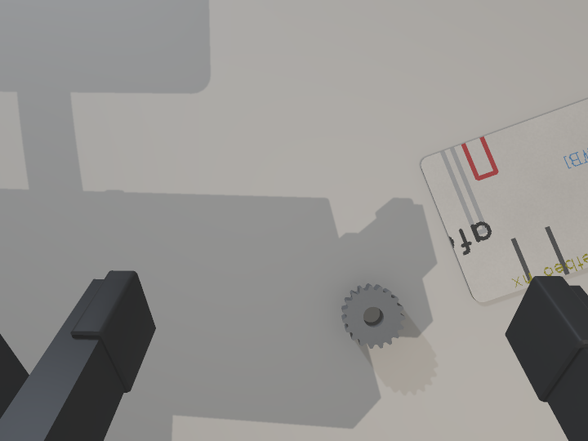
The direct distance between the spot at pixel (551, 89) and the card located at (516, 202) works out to forty-three millimetres.
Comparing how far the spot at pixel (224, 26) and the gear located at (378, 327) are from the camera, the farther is the spot at pixel (224, 26).
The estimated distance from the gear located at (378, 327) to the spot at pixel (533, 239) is sixty-two millimetres.
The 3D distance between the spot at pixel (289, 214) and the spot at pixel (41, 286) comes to one hundred millimetres.
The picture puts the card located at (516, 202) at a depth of one hundred twenty-nine millimetres.
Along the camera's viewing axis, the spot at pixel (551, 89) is one hundred thirty-two millimetres out.
